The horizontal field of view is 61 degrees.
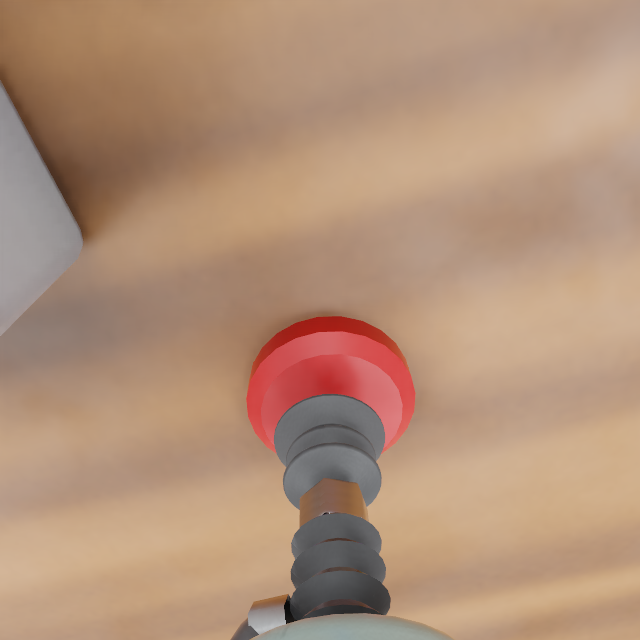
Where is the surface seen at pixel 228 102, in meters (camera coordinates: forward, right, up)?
(0.114, -0.019, 0.046)

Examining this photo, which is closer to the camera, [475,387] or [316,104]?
[316,104]

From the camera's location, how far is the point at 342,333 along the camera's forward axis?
0.13m

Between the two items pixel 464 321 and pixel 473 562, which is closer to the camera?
pixel 464 321

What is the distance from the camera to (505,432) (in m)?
0.16

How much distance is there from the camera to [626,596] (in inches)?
7.67

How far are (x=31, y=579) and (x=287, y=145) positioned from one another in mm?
165

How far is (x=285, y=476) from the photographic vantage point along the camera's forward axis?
109mm

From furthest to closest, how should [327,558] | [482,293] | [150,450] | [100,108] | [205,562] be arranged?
[205,562]
[150,450]
[482,293]
[100,108]
[327,558]

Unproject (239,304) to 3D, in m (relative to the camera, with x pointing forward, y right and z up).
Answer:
(0.136, -0.020, 0.004)

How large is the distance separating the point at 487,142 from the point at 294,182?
0.04 m

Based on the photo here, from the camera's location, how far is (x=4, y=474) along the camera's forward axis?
160 mm

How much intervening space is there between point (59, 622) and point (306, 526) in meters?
0.15

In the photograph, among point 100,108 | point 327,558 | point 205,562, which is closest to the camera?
point 327,558

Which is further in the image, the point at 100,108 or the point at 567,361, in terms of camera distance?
the point at 567,361

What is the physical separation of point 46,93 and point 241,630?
0.356 ft

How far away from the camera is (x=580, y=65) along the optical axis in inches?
4.44

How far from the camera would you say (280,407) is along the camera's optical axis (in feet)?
0.45

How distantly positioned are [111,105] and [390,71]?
58mm

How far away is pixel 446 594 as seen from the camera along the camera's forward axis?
191 millimetres

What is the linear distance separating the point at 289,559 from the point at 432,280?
0.11 metres

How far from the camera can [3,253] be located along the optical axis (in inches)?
3.66

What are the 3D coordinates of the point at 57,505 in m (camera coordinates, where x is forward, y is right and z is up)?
(0.166, -0.080, -0.057)
